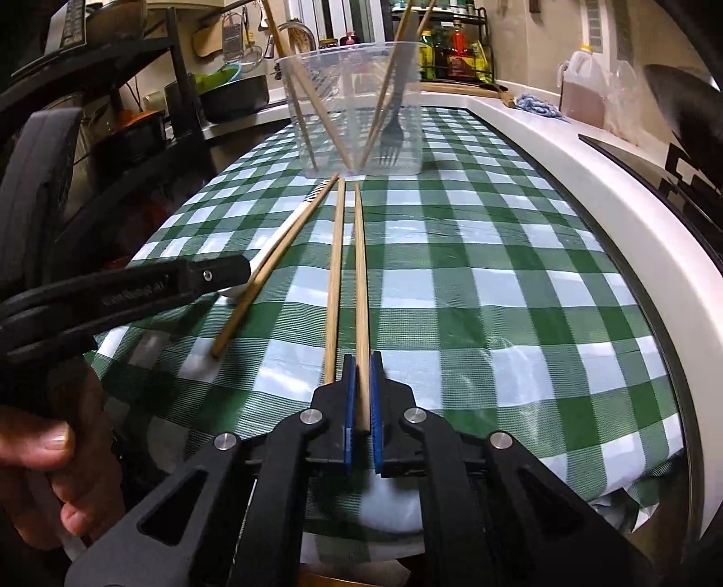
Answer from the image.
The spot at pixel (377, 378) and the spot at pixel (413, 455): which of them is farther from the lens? the spot at pixel (377, 378)
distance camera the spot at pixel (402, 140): roughly 26.1 centimeters
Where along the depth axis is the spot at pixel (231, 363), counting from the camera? roughly 13.6 centimeters
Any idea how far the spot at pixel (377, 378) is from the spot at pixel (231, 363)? roughly 8.4 centimeters
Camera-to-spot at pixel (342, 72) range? roughly 21.0 centimeters
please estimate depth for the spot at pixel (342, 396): roughly 9.3 centimeters
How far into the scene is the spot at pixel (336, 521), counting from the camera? roughly 8.2 centimeters
